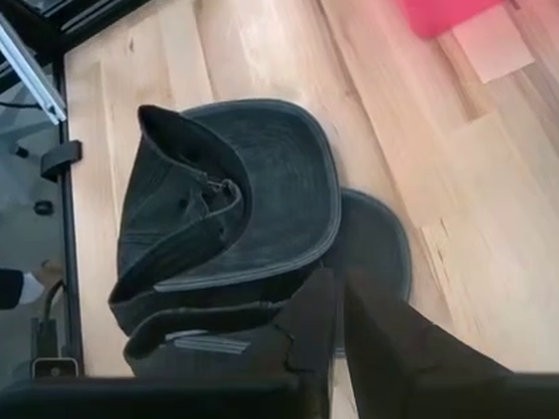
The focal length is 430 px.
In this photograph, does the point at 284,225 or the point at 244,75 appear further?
the point at 244,75

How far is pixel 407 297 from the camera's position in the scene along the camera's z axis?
0.310 meters

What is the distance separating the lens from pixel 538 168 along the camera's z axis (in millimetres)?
304

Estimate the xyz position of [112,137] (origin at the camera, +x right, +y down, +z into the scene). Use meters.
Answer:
(-0.190, -0.082, 0.503)

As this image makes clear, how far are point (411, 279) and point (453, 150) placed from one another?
4.23 inches

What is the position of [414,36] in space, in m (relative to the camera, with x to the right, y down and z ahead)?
(0.121, -0.154, 0.379)

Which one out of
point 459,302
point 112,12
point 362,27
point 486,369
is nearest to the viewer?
point 486,369

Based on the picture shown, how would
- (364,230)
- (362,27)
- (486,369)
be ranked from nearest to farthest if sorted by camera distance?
(486,369), (364,230), (362,27)

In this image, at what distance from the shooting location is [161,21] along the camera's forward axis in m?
0.530

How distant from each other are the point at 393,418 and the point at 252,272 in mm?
235

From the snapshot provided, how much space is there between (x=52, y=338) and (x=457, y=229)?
377 millimetres

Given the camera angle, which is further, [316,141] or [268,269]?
[316,141]

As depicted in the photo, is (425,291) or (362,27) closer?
(425,291)

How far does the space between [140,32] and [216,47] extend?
0.415ft

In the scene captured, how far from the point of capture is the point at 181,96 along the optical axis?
0.476 metres

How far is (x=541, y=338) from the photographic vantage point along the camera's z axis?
273 millimetres

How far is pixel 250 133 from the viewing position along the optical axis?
0.374 m

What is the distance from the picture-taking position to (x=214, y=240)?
0.344 m

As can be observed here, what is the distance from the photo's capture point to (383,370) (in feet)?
0.242

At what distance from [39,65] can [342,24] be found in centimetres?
38.2

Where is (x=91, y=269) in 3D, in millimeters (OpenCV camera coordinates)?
(-195, 63, 455)

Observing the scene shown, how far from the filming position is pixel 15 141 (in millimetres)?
2005

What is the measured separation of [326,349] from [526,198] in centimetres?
29.3
